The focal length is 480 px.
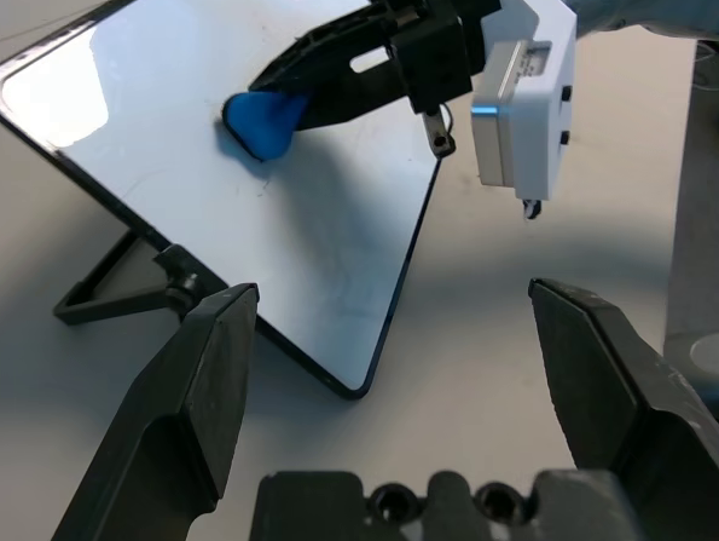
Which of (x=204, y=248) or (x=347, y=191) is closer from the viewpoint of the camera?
(x=204, y=248)

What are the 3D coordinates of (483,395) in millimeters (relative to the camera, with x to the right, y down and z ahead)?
(37, 37, 141)

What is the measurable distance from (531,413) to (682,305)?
0.948 metres

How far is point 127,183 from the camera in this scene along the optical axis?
0.100 metres

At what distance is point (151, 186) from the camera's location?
0.343 ft

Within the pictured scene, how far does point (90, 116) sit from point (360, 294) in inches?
3.28

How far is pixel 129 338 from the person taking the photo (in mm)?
143

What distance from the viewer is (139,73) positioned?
0.111m

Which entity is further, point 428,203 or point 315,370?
point 428,203

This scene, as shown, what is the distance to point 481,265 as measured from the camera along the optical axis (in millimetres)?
174

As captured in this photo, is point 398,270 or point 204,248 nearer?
point 204,248

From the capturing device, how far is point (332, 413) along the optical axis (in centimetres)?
13.4

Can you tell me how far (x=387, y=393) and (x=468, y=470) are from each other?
3.0 centimetres

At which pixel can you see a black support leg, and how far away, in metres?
[109,306], 0.121 metres

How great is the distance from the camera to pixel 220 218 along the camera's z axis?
0.116 metres

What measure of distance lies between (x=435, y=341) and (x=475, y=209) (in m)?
0.067

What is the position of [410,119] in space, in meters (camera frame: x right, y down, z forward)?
(0.021, -0.062, 0.199)

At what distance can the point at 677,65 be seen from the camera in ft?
0.978
